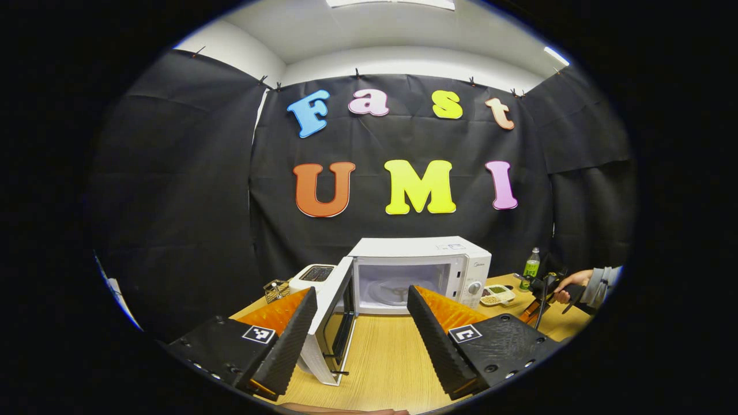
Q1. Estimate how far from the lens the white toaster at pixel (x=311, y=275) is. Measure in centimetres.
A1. approx. 48.5cm

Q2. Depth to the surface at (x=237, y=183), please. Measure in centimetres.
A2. approx. 73.5cm

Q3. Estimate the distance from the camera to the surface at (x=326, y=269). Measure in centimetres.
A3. approx. 54.9cm

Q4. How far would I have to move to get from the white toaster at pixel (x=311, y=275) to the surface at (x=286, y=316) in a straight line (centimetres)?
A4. approx. 43.2cm

